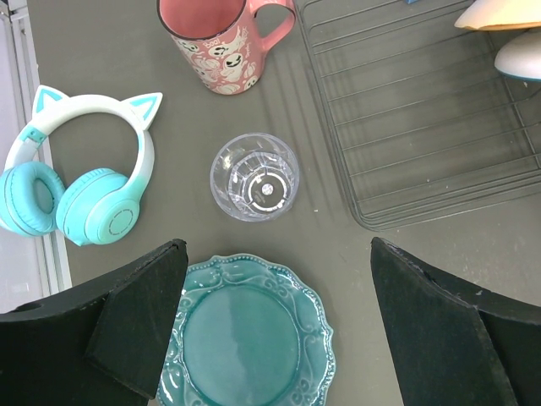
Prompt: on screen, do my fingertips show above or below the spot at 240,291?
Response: The fingertips appear above the spot at 240,291 in the picture.

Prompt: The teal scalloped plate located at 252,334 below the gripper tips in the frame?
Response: Yes.

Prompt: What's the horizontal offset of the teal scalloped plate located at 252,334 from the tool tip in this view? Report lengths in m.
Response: Roughly 0.026 m left for the teal scalloped plate located at 252,334.

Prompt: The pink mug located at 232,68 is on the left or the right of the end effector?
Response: left

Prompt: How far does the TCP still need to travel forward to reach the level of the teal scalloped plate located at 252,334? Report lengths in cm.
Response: Approx. 4.2 cm.

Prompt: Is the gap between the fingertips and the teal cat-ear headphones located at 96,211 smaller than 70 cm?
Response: Yes.

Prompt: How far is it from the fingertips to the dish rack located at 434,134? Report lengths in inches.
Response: I'd put it at 12.1 in.

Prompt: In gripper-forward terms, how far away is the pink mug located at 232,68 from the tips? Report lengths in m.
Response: Something like 0.256 m.

